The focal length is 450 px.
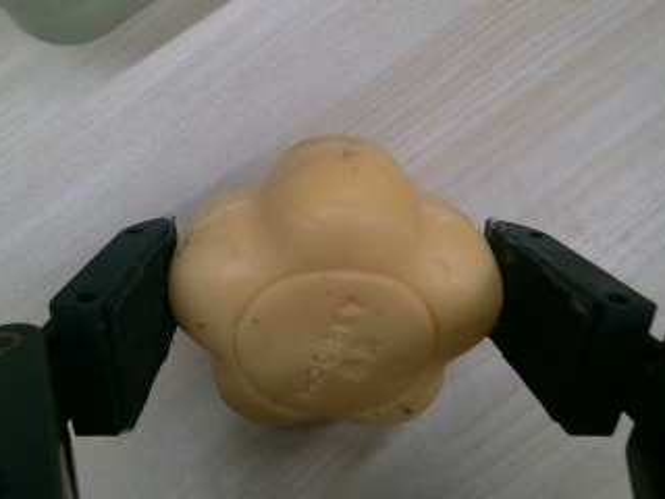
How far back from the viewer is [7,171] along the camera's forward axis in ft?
0.394

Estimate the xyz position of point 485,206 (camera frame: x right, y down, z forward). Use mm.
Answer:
(44, -12, 135)

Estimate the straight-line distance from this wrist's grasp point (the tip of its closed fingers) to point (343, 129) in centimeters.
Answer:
4.1

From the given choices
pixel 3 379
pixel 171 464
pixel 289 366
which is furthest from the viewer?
pixel 171 464

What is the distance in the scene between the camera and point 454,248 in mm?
83

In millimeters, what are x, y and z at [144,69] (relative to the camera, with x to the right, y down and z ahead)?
(-54, -52, 126)

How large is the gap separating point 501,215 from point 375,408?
0.253 feet

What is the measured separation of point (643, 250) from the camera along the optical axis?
13.9 cm

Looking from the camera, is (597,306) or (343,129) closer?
(597,306)

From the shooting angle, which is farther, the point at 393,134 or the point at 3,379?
the point at 393,134

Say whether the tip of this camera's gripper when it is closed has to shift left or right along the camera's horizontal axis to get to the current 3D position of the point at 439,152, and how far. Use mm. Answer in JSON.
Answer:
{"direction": "right", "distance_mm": 29}

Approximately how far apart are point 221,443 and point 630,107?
155mm

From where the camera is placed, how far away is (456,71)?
13.6 centimetres

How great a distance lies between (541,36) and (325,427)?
0.132m

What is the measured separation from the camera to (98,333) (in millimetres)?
64

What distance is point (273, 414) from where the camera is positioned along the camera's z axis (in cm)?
8.3

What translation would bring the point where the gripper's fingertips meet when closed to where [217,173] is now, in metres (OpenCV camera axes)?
(-0.035, -0.024, 0.015)

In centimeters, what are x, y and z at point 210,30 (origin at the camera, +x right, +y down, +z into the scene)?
(-3.5, -6.4, 12.9)

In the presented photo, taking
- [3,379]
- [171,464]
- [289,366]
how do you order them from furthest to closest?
[171,464] > [289,366] > [3,379]

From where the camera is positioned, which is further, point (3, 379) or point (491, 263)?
point (491, 263)

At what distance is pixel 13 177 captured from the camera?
12.0 centimetres

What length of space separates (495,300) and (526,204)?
6.0 cm

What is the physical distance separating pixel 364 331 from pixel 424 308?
11 millimetres

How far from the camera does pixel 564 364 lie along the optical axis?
0.256 ft

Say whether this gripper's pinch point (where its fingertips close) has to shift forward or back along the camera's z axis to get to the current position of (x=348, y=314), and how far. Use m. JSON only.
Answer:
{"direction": "back", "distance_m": 0.036}

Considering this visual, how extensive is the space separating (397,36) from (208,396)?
117 millimetres

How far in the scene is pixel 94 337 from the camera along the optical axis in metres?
0.065
